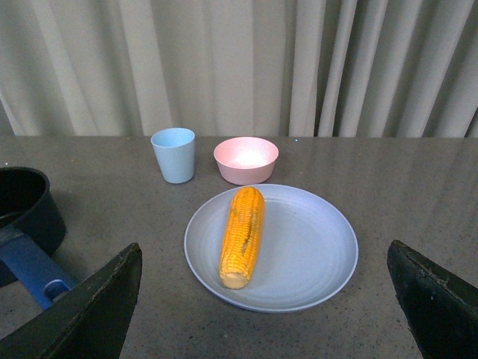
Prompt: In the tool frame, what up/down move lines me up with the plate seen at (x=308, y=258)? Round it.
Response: 0.21 m down.

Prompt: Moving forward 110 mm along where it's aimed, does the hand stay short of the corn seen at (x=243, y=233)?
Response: Yes.

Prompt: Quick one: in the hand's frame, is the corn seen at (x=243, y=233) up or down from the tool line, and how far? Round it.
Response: 0.17 m down.

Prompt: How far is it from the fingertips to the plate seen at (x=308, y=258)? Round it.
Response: 0.31 m.

